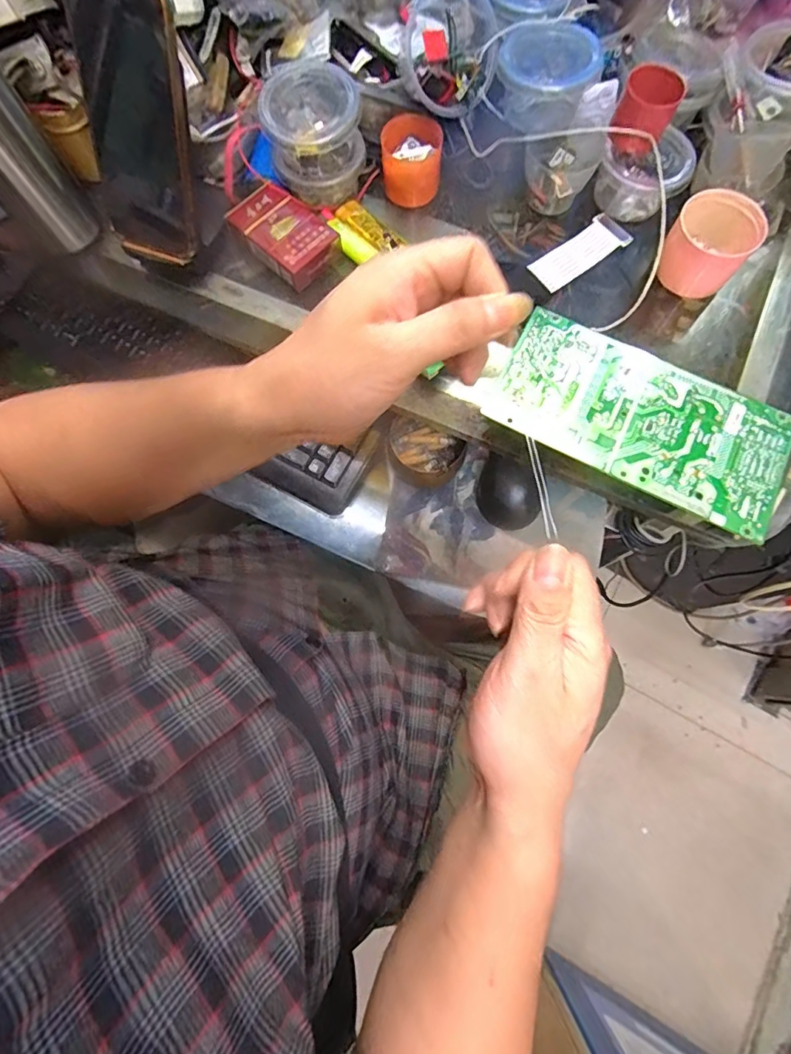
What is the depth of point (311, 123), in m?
0.380
